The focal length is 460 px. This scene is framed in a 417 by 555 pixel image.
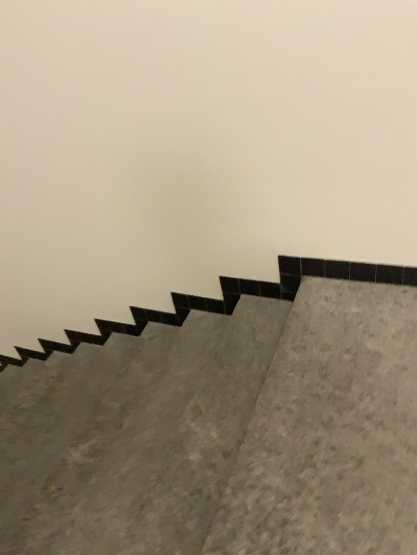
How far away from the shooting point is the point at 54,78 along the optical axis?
1.83 meters

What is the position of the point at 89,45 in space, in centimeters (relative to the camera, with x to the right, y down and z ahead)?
(-43, -82, 169)

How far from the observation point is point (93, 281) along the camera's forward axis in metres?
2.61

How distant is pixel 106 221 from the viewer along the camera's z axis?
7.38 ft

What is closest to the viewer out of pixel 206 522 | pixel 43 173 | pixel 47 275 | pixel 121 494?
pixel 206 522

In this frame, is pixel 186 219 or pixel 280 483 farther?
pixel 186 219

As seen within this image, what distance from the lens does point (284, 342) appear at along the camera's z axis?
1705 mm

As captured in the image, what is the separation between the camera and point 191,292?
235 cm

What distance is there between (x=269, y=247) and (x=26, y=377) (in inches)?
84.1

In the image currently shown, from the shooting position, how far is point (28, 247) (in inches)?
103

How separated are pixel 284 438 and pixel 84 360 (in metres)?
1.78

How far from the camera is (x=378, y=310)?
1.75 meters

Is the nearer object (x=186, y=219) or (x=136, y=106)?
(x=136, y=106)

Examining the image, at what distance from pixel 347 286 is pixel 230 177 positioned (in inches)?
25.3

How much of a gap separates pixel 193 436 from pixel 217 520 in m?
0.35

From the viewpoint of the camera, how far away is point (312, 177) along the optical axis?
67.0 inches

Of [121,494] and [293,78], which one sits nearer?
[293,78]

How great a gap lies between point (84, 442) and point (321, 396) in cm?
115

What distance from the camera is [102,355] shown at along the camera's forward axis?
9.14 feet

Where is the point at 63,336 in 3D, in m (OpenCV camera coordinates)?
(-0.97, 0.43, 3.10)

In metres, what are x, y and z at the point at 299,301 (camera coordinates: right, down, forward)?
(0.37, 0.12, 1.86)

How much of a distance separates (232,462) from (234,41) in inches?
52.4

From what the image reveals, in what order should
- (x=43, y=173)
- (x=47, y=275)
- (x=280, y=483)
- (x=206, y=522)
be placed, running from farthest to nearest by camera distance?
(x=47, y=275), (x=43, y=173), (x=206, y=522), (x=280, y=483)
